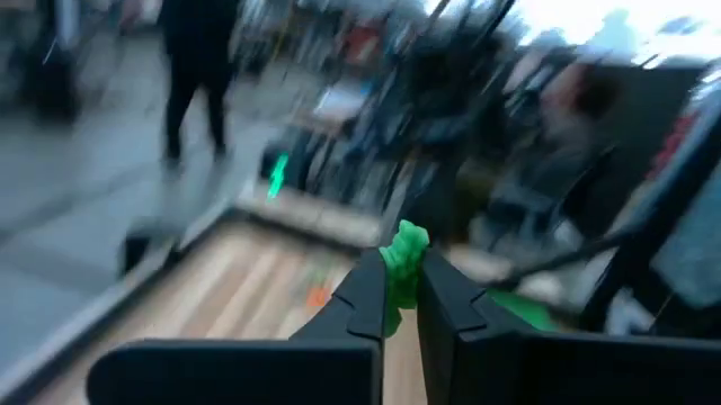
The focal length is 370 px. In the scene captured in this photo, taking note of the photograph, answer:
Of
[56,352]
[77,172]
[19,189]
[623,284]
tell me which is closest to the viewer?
[56,352]

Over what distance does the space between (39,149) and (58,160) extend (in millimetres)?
209

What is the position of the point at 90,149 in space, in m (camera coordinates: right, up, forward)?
(-1.996, 0.414, 2.647)

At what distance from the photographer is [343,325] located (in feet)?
0.206

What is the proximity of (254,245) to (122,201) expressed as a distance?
1.945 metres

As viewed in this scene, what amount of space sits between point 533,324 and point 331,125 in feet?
4.182

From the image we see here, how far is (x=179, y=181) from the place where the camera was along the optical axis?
259.2cm

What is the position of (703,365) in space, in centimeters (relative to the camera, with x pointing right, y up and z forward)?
(3.4, -1.6, 3.6)

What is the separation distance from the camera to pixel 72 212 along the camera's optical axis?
1.961 metres

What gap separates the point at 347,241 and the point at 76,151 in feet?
8.972

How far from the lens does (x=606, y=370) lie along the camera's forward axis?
3.6cm

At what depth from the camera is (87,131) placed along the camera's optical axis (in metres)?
2.892

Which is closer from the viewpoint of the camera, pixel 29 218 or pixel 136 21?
pixel 29 218

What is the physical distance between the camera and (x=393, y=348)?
541mm

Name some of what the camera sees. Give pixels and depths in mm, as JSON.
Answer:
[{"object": "small green trinket", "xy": [402, 258], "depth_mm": 103}]

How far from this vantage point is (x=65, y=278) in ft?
5.089

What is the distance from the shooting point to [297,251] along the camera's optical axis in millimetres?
698

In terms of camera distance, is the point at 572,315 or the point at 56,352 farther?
the point at 572,315
